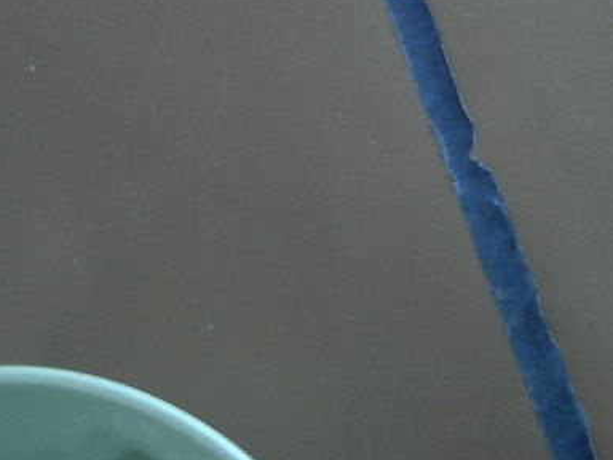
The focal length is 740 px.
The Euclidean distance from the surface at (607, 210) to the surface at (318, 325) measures 2.9 inches.
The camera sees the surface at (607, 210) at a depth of 7.0 inches.
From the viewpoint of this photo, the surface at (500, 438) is 6.8 inches away.
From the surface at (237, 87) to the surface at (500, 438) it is 4.2 inches.
